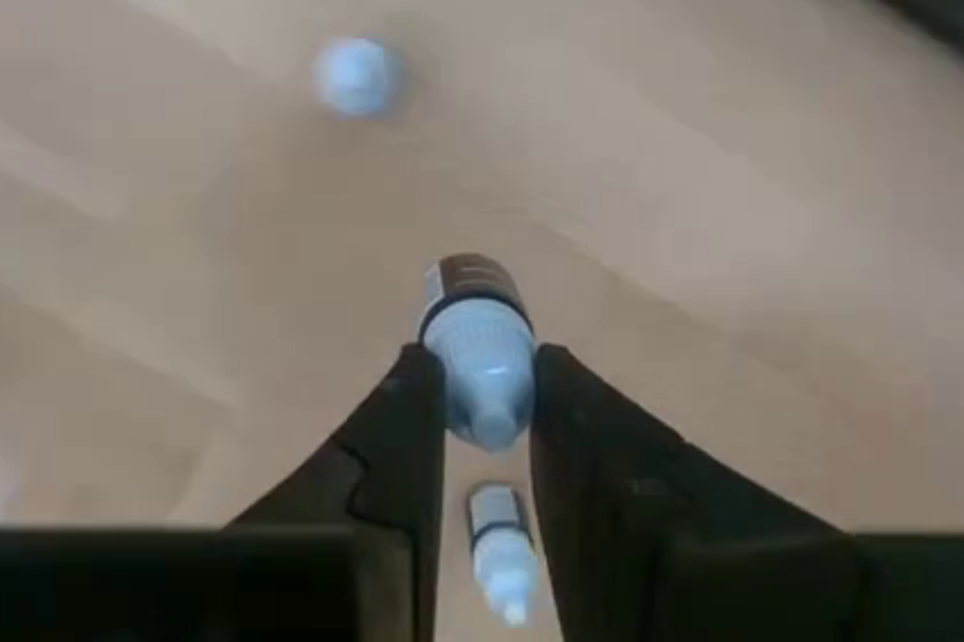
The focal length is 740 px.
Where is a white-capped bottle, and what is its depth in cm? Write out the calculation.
Location: (354, 75)
Opposite edges: (359, 39), (359, 116)
Apparent span = 116 − 39 = 77 px
True span ≈ 1.8 cm
Depth = focal length × true span / apparent span = 740 × 1.8 / 77 = 17.3 cm
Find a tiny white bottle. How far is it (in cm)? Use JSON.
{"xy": [475, 357], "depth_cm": 9.7}
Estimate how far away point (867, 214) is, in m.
0.21
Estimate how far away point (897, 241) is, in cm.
21.2
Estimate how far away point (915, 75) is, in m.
0.20
